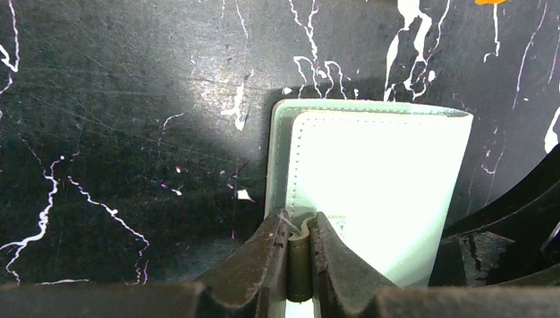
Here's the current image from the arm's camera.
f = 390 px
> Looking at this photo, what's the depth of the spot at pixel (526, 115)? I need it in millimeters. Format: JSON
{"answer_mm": 215}
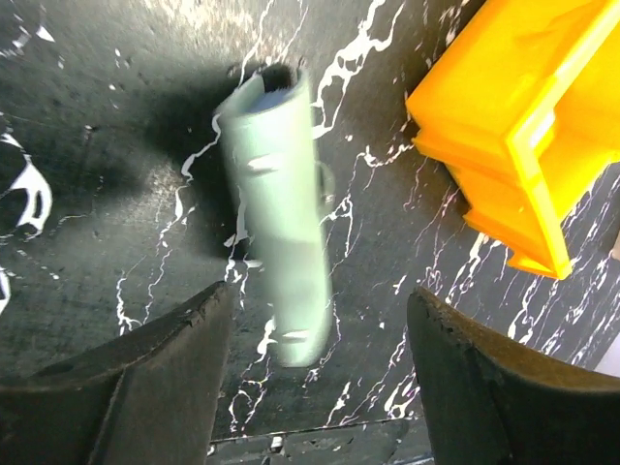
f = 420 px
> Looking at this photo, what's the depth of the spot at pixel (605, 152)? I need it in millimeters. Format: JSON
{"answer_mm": 298}
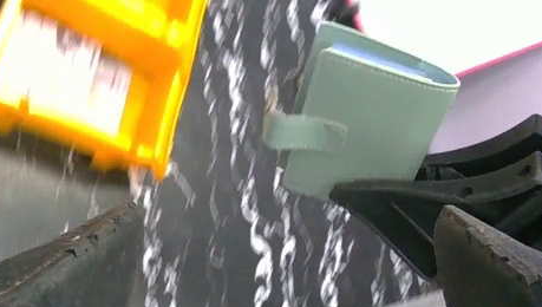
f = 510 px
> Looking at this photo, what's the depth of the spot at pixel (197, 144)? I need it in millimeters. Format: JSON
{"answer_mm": 558}
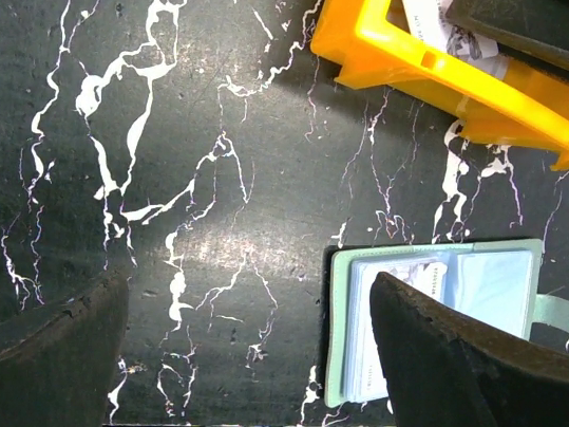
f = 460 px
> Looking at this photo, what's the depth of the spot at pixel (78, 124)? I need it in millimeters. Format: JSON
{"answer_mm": 224}
